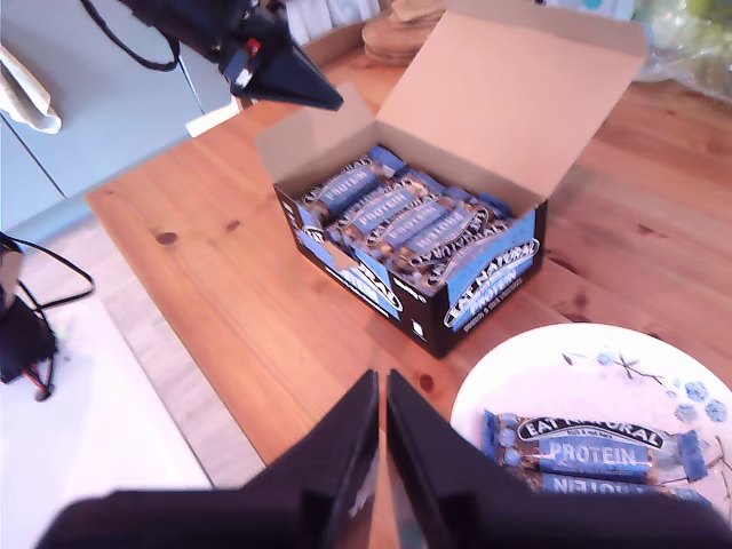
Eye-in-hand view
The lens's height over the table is 38.2 cm.
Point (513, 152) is 10.2 cm above the table.
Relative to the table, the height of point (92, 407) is 1.6 cm.
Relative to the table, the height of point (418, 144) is 8.4 cm.
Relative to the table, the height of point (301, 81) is 22.2 cm.
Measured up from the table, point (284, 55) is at 24.3 cm.
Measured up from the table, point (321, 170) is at 7.2 cm.
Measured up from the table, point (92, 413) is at 1.6 cm.
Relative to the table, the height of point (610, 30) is 17.7 cm.
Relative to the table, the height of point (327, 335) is 0.0 cm.
